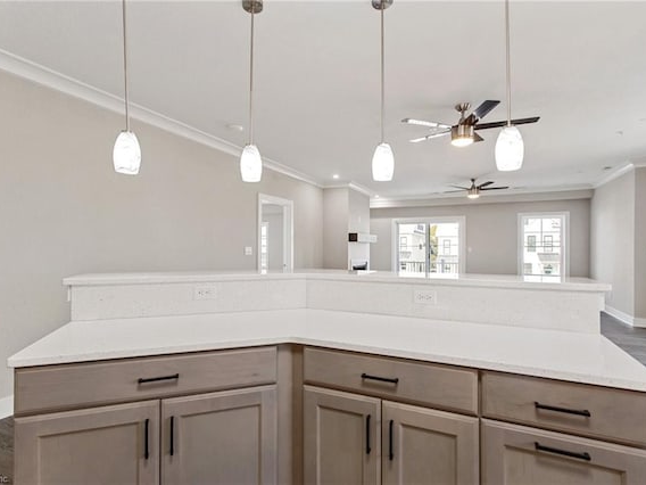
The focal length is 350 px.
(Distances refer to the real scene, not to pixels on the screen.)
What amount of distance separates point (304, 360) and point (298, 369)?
0.05m

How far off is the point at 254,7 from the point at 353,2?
56 cm

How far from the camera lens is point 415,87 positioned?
288 centimetres

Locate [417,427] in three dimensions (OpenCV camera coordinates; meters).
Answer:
(0.36, 0.69, 1.29)

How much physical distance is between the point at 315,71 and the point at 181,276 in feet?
5.93

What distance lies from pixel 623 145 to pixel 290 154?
176 inches

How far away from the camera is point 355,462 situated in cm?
139

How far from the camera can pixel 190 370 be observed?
1402 millimetres

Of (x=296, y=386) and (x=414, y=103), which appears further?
(x=414, y=103)

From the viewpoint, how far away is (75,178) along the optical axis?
10.0 ft

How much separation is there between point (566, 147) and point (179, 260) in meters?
5.16

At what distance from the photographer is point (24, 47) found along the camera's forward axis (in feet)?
7.99

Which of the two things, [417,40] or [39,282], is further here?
[39,282]

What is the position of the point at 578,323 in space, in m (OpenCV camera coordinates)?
(1.17, 0.37, 1.56)

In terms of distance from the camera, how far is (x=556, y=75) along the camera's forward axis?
264 centimetres

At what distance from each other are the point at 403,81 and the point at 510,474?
8.68 feet

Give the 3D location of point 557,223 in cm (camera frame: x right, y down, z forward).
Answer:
(539, -43, 782)

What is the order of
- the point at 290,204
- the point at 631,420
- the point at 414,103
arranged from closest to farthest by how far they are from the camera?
the point at 631,420
the point at 414,103
the point at 290,204

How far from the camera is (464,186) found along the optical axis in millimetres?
7441

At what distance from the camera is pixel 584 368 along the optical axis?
112 cm

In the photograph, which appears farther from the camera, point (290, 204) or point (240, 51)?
point (290, 204)

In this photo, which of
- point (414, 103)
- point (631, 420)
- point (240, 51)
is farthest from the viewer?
point (414, 103)

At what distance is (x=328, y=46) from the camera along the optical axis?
2336mm
